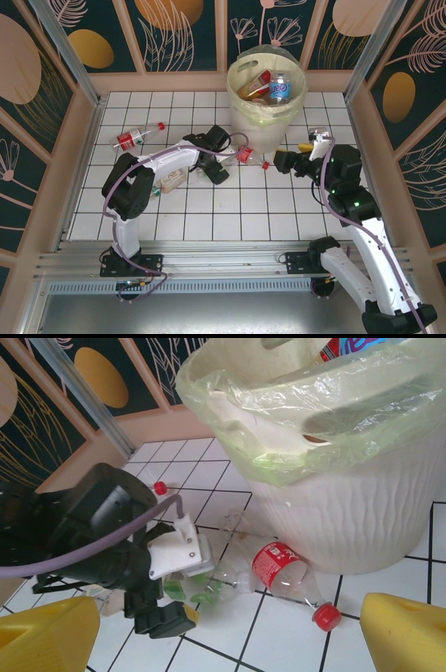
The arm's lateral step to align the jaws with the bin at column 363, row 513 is 5.3 in to the right.
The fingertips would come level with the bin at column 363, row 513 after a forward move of 6.8 in.
